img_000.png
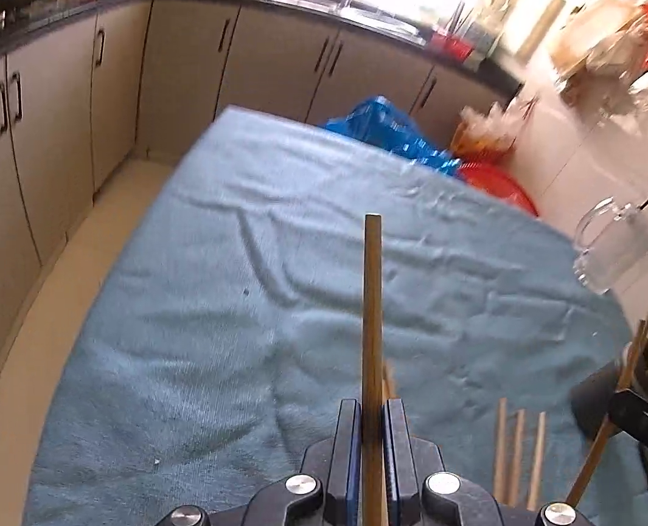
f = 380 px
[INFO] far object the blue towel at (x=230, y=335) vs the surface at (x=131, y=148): the surface at (x=131, y=148)
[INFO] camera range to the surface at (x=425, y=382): 27.8 cm
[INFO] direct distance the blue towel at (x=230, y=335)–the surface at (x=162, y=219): 13.3 cm
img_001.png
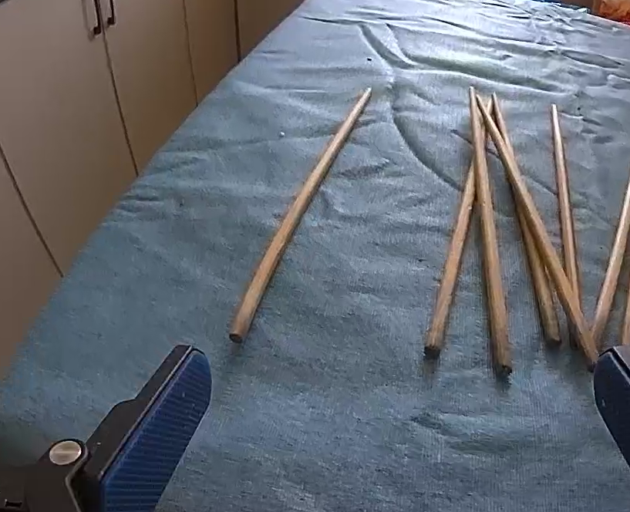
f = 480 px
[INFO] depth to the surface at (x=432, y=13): 50.2 cm
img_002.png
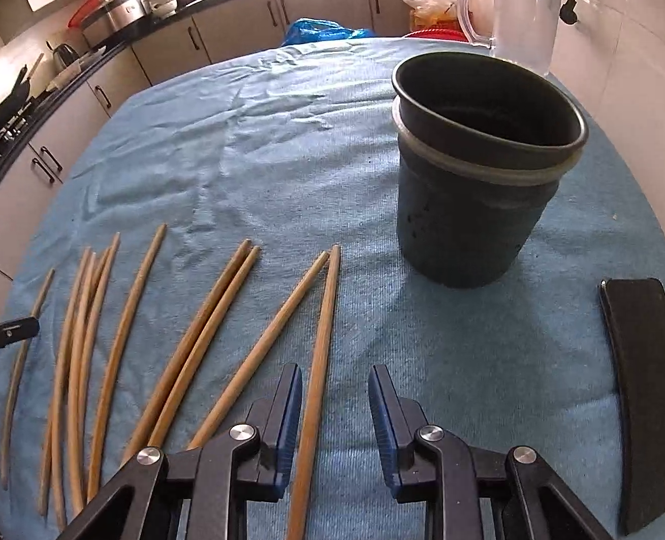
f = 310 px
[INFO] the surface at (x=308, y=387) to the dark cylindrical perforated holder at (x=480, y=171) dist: 12.0 cm
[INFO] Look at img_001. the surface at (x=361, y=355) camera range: 20.1 cm
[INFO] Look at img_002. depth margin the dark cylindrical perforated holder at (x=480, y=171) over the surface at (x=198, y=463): 2.6 cm
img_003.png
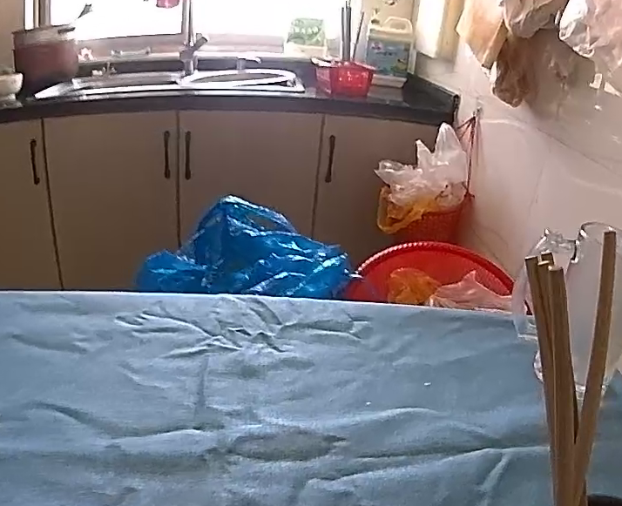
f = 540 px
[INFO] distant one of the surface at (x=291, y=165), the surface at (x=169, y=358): the surface at (x=291, y=165)
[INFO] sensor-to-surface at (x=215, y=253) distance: 90.1 cm
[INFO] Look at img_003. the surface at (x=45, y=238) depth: 140.0 cm
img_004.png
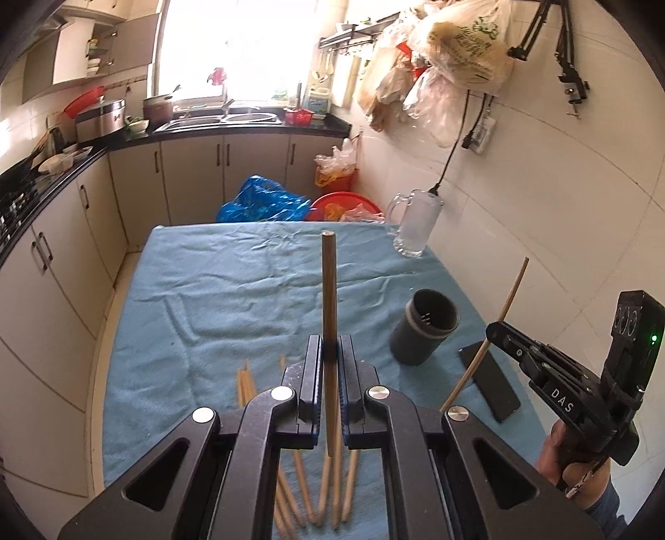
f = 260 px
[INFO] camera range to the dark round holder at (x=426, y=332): 32.4 cm
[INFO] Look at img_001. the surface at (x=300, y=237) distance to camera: 25.0 cm
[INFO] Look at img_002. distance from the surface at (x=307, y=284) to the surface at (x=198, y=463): 11.8 cm
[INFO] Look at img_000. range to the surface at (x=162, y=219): 31.3 cm
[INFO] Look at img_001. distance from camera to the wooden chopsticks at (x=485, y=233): 24.6 cm
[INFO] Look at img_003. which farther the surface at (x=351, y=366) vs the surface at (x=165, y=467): the surface at (x=351, y=366)
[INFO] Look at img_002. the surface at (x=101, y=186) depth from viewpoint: 27.8 cm
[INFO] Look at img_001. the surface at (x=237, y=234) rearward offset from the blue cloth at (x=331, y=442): 7.8 cm
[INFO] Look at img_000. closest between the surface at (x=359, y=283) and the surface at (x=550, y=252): the surface at (x=359, y=283)
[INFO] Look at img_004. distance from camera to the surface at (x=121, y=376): 25.3 cm
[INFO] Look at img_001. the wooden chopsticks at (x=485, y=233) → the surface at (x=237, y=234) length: 13.4 cm
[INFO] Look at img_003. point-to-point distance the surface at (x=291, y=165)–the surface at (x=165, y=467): 113.3 cm
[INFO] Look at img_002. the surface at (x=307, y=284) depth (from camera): 17.2 cm
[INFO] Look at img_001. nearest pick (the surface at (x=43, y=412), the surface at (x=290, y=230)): the surface at (x=43, y=412)
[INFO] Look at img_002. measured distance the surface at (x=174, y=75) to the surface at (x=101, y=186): 131.4 cm
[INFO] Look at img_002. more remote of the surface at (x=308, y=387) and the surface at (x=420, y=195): the surface at (x=308, y=387)
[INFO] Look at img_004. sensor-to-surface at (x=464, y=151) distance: 61.1 cm
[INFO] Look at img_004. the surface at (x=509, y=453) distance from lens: 4.1 cm
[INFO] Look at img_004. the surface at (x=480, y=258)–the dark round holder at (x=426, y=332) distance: 43.5 cm
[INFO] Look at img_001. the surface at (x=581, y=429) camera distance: 16.6 cm
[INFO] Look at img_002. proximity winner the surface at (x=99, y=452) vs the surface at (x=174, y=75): the surface at (x=99, y=452)
